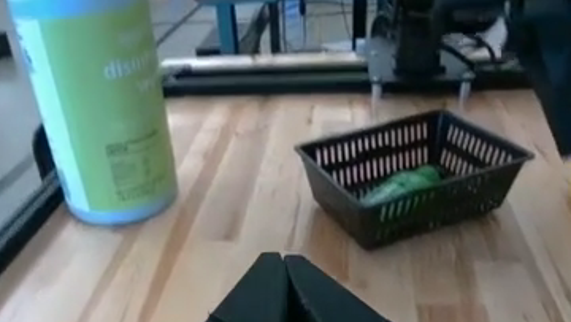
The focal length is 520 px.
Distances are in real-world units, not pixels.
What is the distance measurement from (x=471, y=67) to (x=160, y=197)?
0.44 m

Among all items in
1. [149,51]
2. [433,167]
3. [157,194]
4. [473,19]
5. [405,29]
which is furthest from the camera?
[405,29]

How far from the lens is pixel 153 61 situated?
1.370 feet

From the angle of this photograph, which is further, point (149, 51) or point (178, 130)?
point (178, 130)

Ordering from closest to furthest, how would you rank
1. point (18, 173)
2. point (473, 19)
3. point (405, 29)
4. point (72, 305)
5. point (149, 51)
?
1. point (473, 19)
2. point (72, 305)
3. point (149, 51)
4. point (405, 29)
5. point (18, 173)

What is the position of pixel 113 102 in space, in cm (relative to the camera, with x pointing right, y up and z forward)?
(-13.5, 4.6, 39.7)

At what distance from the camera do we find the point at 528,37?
0.963 feet

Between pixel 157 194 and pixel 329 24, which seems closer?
pixel 157 194

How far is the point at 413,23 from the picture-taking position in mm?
662

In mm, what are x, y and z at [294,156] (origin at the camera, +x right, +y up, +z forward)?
(8, 4, 548)

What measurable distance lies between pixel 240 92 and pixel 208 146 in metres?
0.16

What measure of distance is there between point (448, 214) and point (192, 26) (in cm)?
420.2

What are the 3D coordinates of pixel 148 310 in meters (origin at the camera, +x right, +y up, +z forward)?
(-0.097, -0.105, 0.350)

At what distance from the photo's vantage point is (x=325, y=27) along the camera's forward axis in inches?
138.96

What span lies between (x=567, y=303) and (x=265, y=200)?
245 millimetres

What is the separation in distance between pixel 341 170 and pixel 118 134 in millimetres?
196

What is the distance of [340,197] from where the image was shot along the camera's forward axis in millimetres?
387

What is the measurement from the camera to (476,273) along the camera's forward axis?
37.0 cm

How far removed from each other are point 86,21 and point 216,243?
196 mm

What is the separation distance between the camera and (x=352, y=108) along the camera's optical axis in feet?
2.15

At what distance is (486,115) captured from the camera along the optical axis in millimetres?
615

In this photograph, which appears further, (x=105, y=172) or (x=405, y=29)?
(x=405, y=29)

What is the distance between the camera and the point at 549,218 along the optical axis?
42.8 centimetres
